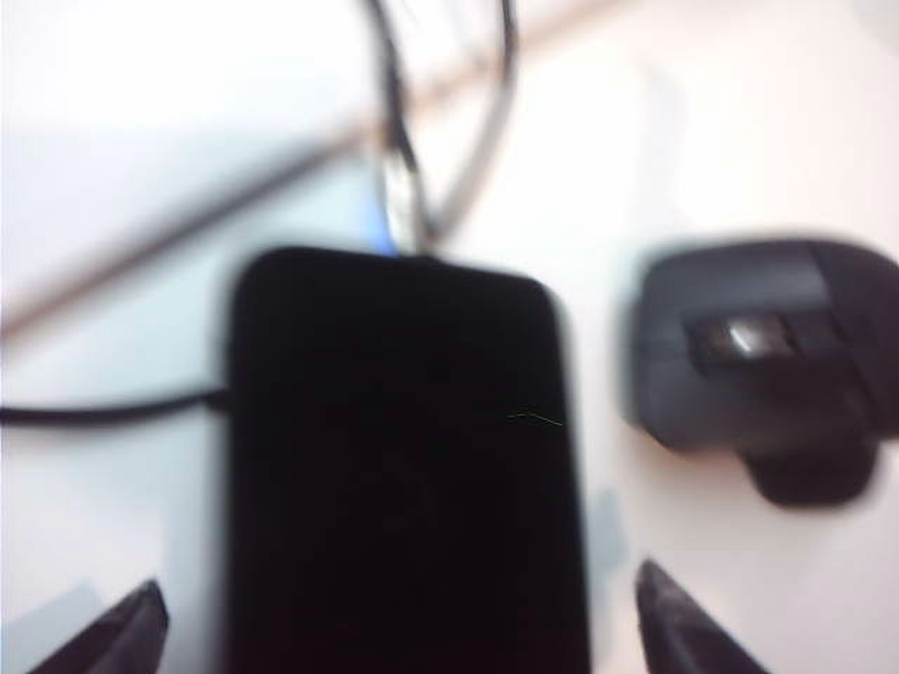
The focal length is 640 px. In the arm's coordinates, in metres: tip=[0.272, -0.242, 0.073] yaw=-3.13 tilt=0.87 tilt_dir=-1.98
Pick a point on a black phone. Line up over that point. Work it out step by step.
Black phone: pixel (403, 506)
Spot straight below the gripper: (334, 571)
Offset right in the picture ≈ 0.013 m
Offset up in the picture ≈ 0.012 m
Picture right, in the arm's axes = (cos(yaw), sin(yaw)) = (cos(-3.13), sin(-3.13)) = (-1.000, -0.012)
Picture up, in the arm's axes = (-sin(yaw), cos(yaw)) = (0.012, -1.000)
Move = offset right × picture right + offset up × picture up = 0.013 × (-1.000, -0.012) + 0.012 × (0.012, -1.000) = (-0.013, -0.012) m
Goal = tip + move = (0.272, -0.242) + (-0.013, -0.012) = (0.259, -0.254) m
Distance to move = √((-0.013)² + (-0.012)²) = 0.018 m
Lined up before moving (within 0.02 m)? 0.018 < 0.02, so yes
